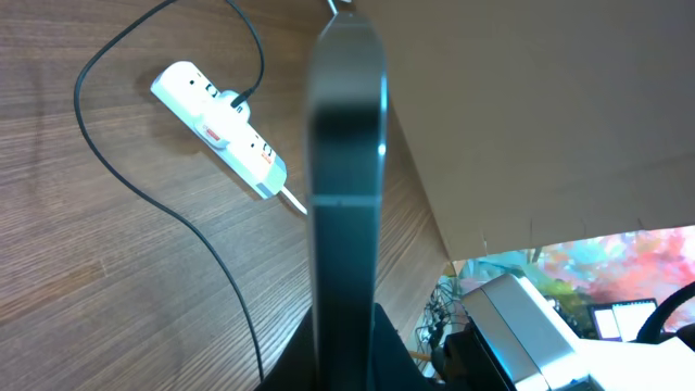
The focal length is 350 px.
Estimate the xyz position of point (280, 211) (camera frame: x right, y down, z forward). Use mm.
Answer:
(-102, 22, 530)

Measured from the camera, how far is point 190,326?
0.39m

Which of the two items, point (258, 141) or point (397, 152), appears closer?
point (258, 141)

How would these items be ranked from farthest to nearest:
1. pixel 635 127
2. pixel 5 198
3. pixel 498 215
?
1. pixel 498 215
2. pixel 635 127
3. pixel 5 198

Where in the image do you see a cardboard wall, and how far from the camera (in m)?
[521,109], 0.769 m

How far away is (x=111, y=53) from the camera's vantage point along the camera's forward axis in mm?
386

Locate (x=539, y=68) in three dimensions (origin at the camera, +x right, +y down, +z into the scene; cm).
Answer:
(39.6, -26.5, 72.5)

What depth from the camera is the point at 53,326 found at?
29.5cm

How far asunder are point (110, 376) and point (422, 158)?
782 mm

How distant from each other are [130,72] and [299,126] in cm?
26.9

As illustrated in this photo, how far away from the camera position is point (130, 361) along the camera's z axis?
1.091 feet

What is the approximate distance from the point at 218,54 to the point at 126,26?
0.406 feet

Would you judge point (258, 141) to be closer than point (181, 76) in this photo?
No

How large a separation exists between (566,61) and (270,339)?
746mm

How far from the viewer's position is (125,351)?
0.33 m

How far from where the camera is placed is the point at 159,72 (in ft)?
1.40

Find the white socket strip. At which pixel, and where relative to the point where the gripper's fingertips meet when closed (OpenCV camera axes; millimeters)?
(218, 121), offset (-152, -122, 317)

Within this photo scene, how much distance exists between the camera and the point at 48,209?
31.1 centimetres

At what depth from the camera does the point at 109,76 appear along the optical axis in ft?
1.25
